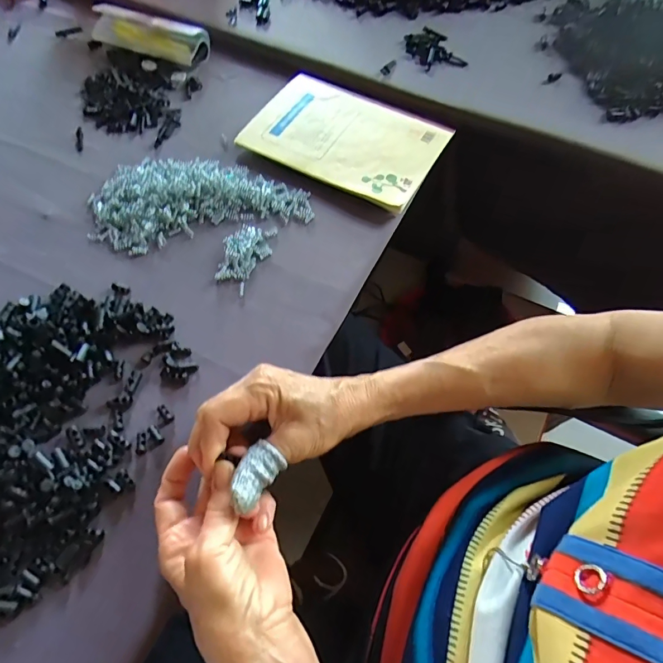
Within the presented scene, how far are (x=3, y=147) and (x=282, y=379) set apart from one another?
0.481m

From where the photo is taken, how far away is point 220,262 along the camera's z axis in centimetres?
40.6

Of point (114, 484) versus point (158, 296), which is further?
point (158, 296)

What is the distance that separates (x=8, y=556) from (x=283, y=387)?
0.743ft

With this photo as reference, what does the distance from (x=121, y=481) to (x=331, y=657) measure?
28.6cm

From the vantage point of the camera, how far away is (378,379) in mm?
305

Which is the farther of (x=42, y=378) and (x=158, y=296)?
(x=158, y=296)

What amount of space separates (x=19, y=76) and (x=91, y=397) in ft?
1.615

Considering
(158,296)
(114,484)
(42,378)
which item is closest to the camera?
(114,484)

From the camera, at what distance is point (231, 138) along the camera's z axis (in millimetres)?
491

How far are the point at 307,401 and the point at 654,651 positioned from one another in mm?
202

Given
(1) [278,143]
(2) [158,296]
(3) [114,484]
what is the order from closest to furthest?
(3) [114,484] < (2) [158,296] < (1) [278,143]

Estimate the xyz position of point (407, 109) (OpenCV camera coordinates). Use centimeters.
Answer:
(9.1, -26.8, 50.9)

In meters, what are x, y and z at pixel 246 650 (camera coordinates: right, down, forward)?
(-0.045, 0.170, 0.224)

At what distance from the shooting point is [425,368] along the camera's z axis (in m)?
0.311

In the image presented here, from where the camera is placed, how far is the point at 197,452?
0.278 metres

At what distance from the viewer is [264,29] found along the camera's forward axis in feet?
1.884

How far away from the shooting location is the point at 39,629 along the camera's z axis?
27.9cm

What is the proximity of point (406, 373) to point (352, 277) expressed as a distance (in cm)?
11.9

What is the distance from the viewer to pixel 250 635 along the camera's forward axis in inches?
8.98

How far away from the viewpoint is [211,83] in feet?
1.785

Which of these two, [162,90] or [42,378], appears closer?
[42,378]

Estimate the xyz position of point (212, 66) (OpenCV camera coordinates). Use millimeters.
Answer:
(-158, -353, 561)
